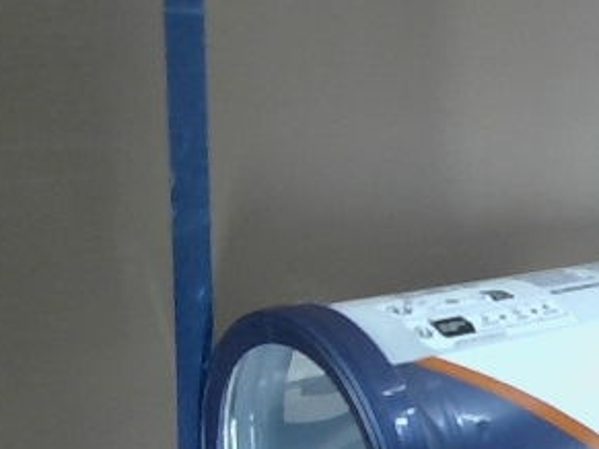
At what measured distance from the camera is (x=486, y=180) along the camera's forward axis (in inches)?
10.88

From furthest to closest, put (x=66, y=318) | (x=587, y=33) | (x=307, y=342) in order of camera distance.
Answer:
(x=587, y=33)
(x=66, y=318)
(x=307, y=342)

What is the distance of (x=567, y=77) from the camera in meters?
0.29

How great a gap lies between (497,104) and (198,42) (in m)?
0.10

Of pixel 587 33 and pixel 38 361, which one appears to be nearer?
pixel 38 361

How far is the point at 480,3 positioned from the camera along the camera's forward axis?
268 mm

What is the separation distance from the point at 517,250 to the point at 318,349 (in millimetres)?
118

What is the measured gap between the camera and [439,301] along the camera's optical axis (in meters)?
0.21

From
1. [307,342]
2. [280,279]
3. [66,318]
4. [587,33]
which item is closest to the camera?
[307,342]

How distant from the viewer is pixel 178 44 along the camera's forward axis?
220mm

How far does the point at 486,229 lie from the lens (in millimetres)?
278

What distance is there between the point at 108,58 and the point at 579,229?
162 millimetres

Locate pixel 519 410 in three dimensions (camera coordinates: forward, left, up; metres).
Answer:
(0.189, -0.045, -0.038)

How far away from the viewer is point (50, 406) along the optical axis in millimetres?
212

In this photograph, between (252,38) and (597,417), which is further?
(252,38)

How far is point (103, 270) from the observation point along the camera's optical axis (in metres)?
0.22

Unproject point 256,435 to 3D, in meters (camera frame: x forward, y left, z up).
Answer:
(0.220, 0.010, -0.048)

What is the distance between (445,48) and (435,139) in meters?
0.03

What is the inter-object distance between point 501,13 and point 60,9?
0.13 meters

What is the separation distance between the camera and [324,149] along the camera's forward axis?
0.24m

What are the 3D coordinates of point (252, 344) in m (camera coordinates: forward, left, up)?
(0.209, 0.010, -0.026)

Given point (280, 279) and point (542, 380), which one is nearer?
point (542, 380)

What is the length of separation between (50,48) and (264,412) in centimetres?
9.0
